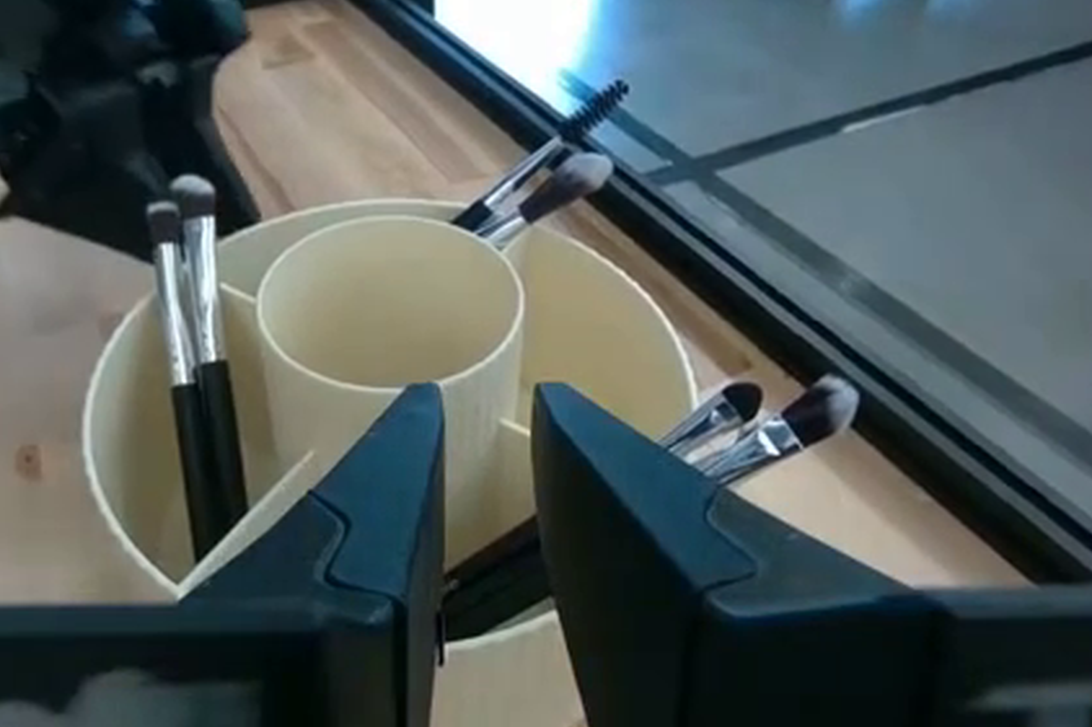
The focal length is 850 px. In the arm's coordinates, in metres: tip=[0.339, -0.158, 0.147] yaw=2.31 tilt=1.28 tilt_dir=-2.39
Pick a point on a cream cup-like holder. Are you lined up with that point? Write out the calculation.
Cream cup-like holder: at (562, 324)
Where the gripper would land, going straight down: below the picture
Error right in the picture ≈ 0.028 m
Error up in the picture ≈ 0.115 m
Picture right, in the arm's axes = (cos(yaw), sin(yaw)) = (cos(2.31), sin(2.31)) = (-0.674, 0.739)
Picture up, in the arm's axes = (-sin(yaw), cos(yaw)) = (-0.739, -0.674)
Move = error right * picture right + error up * picture up = 0.028 * (-0.674, 0.739) + 0.115 * (-0.739, -0.674) = (-0.104, -0.057) m
Goal = tip + move = (0.339, -0.158) + (-0.104, -0.057) = (0.235, -0.215) m
Length of the move = sqrt((-0.104)^2 + (-0.057)^2) = 0.119 m
Lined up (within 0.02 m)? 0.119 >= 0.02, so no
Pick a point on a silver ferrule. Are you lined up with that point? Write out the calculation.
Silver ferrule: at (172, 303)
Where the gripper would land, going straight down: below the picture
Error right in the picture ≈ -0.081 m
Error up in the picture ≈ 0.102 m
Picture right, in the arm's axes = (cos(yaw), sin(yaw)) = (cos(2.31), sin(2.31)) = (-0.674, 0.739)
Picture up, in the arm's axes = (-sin(yaw), cos(yaw)) = (-0.739, -0.674)
Move = error right * picture right + error up * picture up = -0.081 * (-0.674, 0.739) + 0.102 * (-0.739, -0.674) = (-0.021, -0.129) m
Goal = tip + move = (0.339, -0.158) + (-0.021, -0.129) = (0.318, -0.287) m
Length of the move = sqrt((-0.021)^2 + (-0.129)^2) = 0.131 m
Lined up (within 0.02 m)? 0.131 >= 0.02, so no
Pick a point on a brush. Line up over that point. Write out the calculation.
Brush: at (195, 190)
Where the gripper would land, going straight down: below the picture
Error right in the picture ≈ -0.077 m
Error up in the picture ≈ 0.129 m
Picture right, in the arm's axes = (cos(yaw), sin(yaw)) = (cos(2.31), sin(2.31)) = (-0.674, 0.739)
Picture up, in the arm's axes = (-sin(yaw), cos(yaw)) = (-0.739, -0.674)
Move = error right * picture right + error up * picture up = -0.077 * (-0.674, 0.739) + 0.129 * (-0.739, -0.674) = (-0.043, -0.144) m
Goal = tip + move = (0.339, -0.158) + (-0.043, -0.144) = (0.296, -0.302) m
Length of the move = sqrt((-0.043)^2 + (-0.144)^2) = 0.150 m
Lined up to begin with (within 0.02 m)? 0.150 >= 0.02, so no
